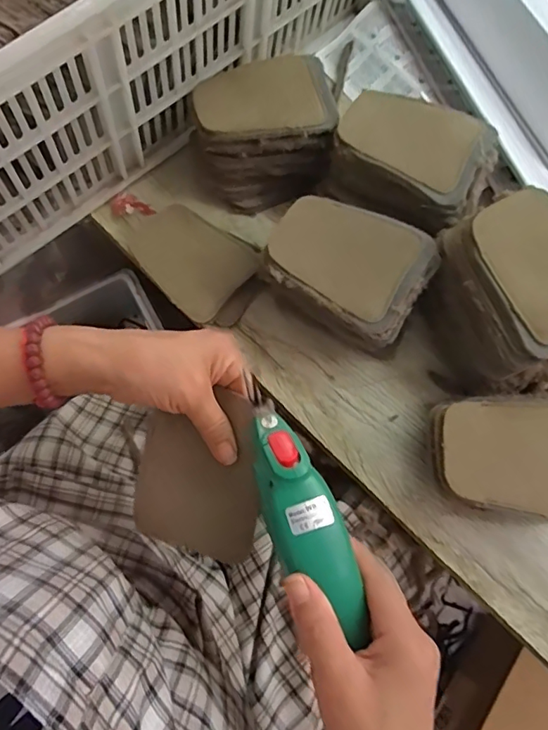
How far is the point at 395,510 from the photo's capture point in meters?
0.46

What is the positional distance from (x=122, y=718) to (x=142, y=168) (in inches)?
19.65

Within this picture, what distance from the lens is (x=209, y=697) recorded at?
0.942 feet

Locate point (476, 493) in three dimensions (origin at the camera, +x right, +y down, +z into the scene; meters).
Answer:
(0.156, 0.103, 0.420)

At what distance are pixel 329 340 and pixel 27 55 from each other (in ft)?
1.11

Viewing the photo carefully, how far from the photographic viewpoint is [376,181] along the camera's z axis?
18.87 inches

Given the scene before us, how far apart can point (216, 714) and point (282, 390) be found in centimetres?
26.9

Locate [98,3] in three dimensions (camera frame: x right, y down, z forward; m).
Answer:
(-0.126, -0.254, 0.354)

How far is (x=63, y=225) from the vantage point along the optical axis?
0.51 metres

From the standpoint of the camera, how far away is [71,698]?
186 mm

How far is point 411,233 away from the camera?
0.45 meters

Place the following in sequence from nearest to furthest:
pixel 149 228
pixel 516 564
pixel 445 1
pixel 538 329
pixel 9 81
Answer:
pixel 9 81 → pixel 538 329 → pixel 516 564 → pixel 149 228 → pixel 445 1

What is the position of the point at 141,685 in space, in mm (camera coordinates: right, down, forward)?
(-64, 154, 231)

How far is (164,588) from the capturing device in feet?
1.21

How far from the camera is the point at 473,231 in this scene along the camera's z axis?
427 mm

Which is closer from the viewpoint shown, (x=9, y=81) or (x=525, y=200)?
(x=9, y=81)

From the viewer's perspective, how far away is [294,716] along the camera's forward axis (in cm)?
42.3

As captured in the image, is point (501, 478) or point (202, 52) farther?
point (202, 52)

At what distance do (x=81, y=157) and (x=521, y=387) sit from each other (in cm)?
45.0

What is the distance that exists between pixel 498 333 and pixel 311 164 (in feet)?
0.78

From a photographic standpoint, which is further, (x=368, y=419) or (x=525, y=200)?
(x=368, y=419)

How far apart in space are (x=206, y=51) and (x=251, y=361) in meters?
0.30

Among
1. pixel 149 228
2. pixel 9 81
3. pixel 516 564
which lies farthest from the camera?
pixel 149 228
